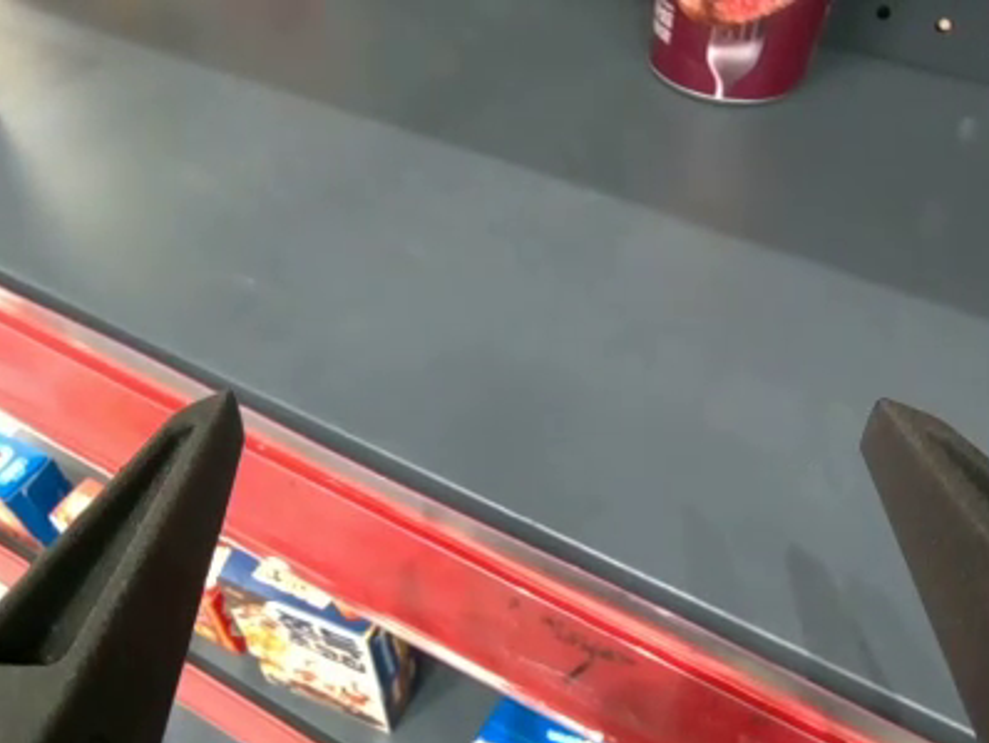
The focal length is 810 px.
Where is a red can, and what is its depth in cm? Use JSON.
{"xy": [734, 45], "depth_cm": 30.6}
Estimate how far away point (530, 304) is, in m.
0.245
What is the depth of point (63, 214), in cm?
27.3
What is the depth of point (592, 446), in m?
0.211
